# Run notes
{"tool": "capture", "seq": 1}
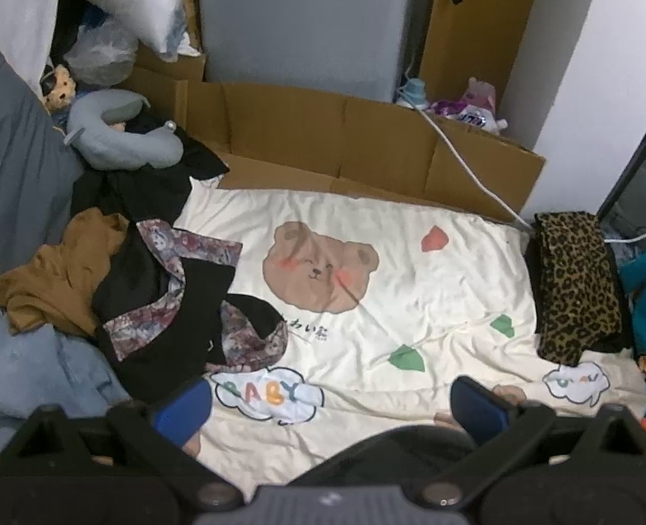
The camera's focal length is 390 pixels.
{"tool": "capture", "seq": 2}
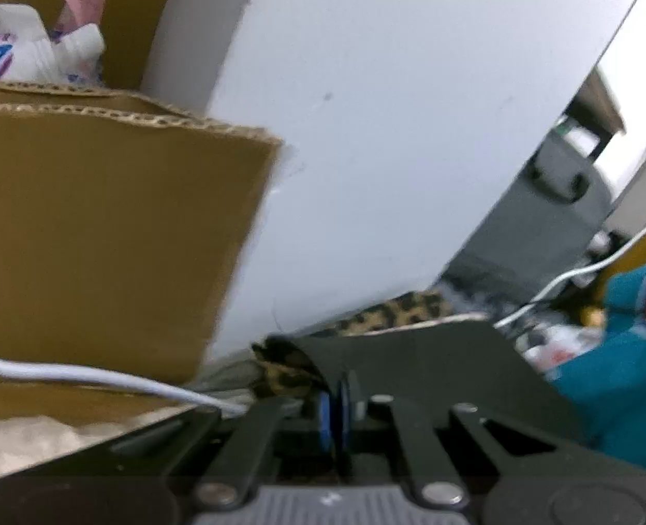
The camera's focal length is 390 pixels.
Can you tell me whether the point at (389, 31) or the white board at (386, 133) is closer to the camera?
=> The point at (389, 31)
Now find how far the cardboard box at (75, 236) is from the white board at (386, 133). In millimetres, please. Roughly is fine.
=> Approximately 167 millimetres
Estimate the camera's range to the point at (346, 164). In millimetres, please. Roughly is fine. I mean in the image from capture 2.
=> Approximately 204 millimetres
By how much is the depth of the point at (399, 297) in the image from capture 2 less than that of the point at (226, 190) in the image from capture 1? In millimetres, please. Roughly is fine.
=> 605 millimetres
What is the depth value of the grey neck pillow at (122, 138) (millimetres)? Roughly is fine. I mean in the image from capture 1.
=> Approximately 738 millimetres
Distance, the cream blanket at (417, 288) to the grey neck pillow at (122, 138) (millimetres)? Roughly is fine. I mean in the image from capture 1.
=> Approximately 722 millimetres
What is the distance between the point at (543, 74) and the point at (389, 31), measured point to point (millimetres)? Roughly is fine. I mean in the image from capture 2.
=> Approximately 128 millimetres
